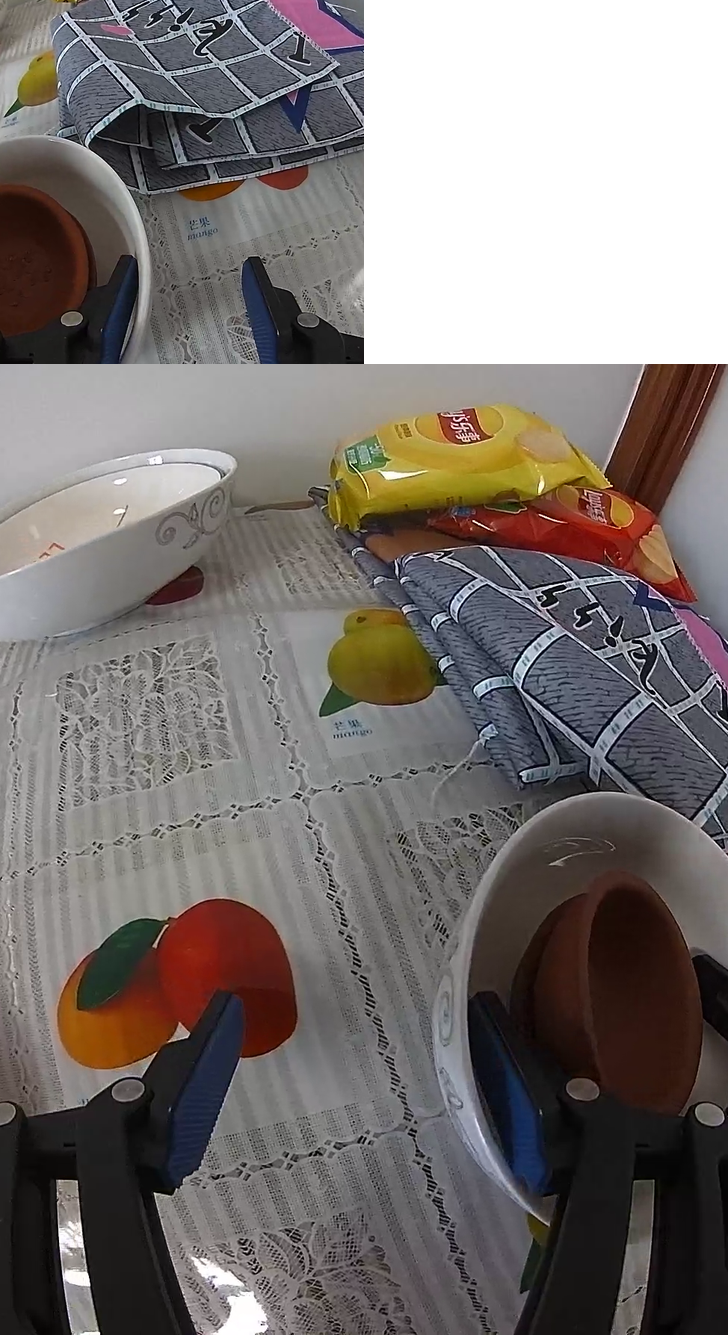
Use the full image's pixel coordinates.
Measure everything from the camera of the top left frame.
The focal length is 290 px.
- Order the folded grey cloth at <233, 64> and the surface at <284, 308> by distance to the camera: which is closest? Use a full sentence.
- Checking the folded grey cloth at <233, 64> against the surface at <284, 308>, the one with less depth is the surface at <284, 308>.
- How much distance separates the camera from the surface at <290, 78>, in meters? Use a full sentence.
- The estimated depth of the surface at <290, 78> from the camera is 0.168 m.
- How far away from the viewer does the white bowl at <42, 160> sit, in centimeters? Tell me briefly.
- The white bowl at <42, 160> sits 12.2 cm from the camera.
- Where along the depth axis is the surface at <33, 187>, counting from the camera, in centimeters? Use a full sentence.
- The surface at <33, 187> appears at a camera distance of 12.8 cm.
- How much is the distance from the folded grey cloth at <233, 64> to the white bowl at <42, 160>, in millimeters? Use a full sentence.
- Taking depth into account, the folded grey cloth at <233, 64> and the white bowl at <42, 160> are 130 mm apart.
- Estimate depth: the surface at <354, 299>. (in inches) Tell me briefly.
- The surface at <354, 299> sits 5.1 in from the camera.
